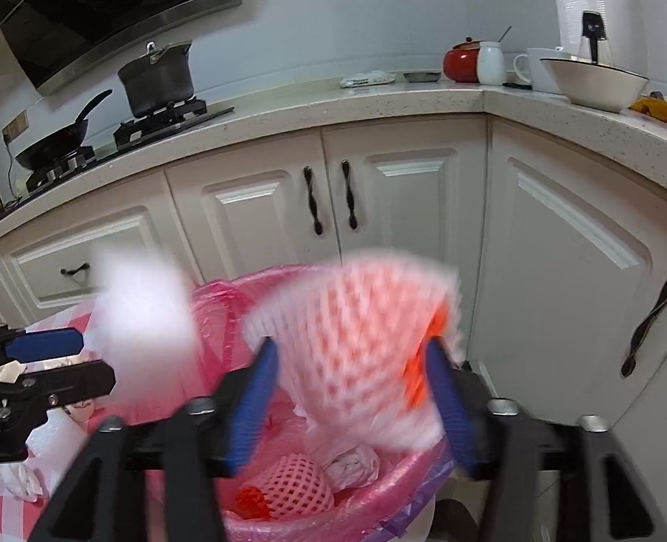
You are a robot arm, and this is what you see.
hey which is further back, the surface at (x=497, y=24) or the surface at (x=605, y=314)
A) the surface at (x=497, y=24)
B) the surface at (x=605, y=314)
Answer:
A)
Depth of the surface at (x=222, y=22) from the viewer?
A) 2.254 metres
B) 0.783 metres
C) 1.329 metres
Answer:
B)
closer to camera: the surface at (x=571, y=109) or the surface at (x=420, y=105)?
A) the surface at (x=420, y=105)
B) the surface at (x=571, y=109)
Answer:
B)
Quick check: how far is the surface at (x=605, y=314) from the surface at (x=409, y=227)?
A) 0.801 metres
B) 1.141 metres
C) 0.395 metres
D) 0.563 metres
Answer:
C)
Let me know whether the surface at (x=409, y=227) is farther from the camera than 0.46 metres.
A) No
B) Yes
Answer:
B)
